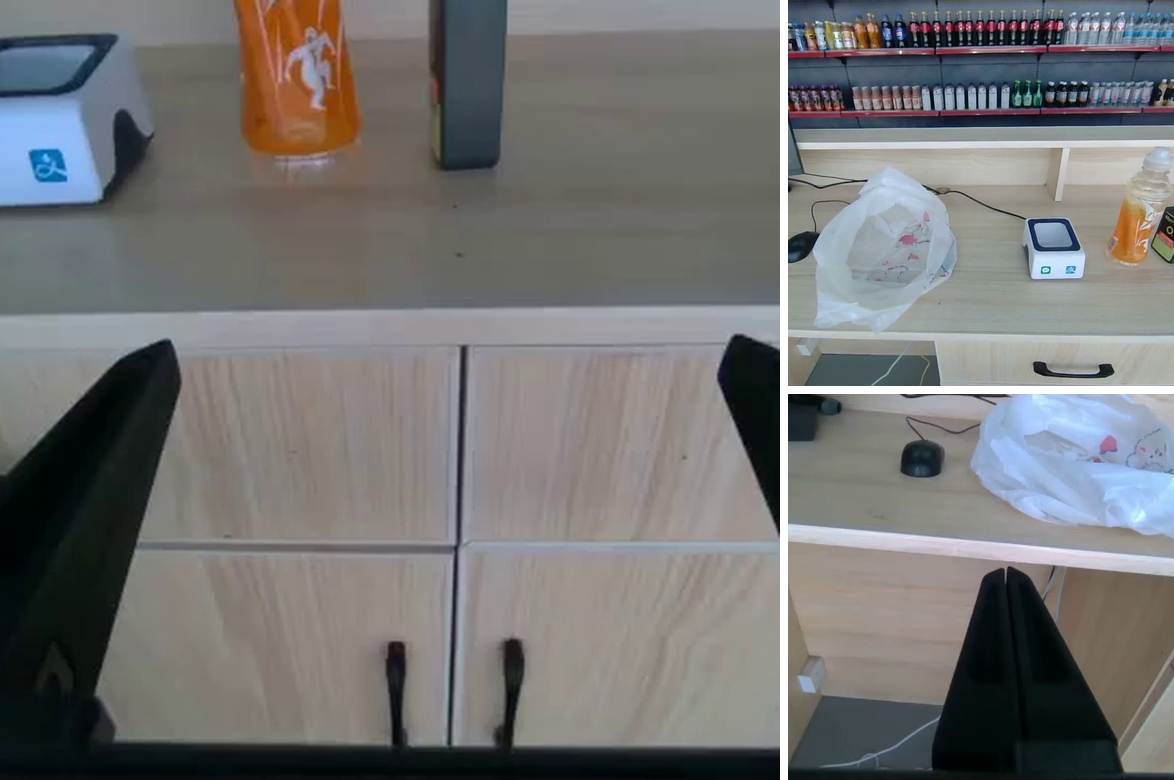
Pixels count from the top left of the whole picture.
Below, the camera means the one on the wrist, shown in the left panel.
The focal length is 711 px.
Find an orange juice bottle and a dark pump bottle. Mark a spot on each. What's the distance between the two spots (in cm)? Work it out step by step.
Orange juice bottle: pixel (298, 79), depth ≈ 37.2 cm
Dark pump bottle: pixel (469, 88), depth ≈ 38.5 cm
Difference in the image plane ≈ 9.1 cm
Depth difference = 38.5 - 37.2 = 1.3 cm
Distance = √(difference in the image plane² + depth difference²) = √(9.1² + 1.3²) = 9.2 cm
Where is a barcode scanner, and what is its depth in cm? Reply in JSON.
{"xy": [26, 148], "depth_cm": 36.7}
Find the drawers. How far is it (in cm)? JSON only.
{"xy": [298, 443], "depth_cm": 35.9}
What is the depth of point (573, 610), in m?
0.447
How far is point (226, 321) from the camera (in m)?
0.313
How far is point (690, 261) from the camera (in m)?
0.337
